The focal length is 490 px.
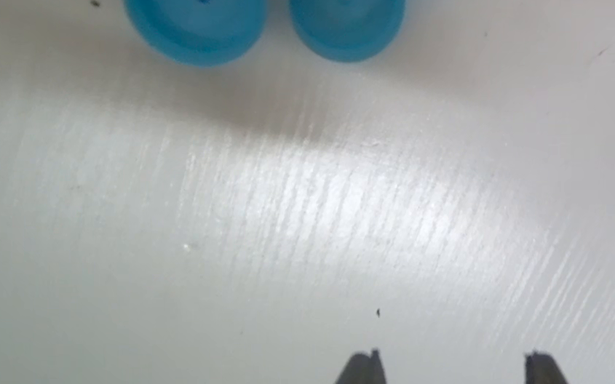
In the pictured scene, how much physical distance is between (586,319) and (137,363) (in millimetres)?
146

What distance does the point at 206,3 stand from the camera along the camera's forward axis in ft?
0.363

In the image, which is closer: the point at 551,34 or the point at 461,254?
the point at 551,34

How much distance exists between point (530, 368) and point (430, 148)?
0.061 meters

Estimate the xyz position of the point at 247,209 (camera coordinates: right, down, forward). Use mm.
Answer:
(-14, 3, 137)

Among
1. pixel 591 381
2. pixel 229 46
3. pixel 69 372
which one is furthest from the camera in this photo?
pixel 591 381

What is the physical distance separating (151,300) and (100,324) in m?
0.013

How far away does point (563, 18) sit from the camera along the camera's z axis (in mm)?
115

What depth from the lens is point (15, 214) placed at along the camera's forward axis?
133 millimetres

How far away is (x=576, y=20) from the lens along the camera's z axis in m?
0.115

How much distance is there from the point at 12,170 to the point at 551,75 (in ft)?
0.425

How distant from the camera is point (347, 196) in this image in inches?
5.43

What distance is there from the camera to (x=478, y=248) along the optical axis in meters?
0.151

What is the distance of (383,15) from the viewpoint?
110mm

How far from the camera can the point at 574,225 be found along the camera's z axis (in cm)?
15.0

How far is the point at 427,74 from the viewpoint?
122 millimetres

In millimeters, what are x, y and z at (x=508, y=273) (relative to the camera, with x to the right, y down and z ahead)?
(66, 26, 158)

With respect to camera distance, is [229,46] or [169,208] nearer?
[229,46]

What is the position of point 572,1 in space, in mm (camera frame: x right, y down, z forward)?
(69, -47, 112)

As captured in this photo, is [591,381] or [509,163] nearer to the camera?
[509,163]

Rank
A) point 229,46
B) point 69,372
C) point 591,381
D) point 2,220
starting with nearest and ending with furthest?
point 229,46 → point 2,220 → point 69,372 → point 591,381

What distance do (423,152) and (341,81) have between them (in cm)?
3.0
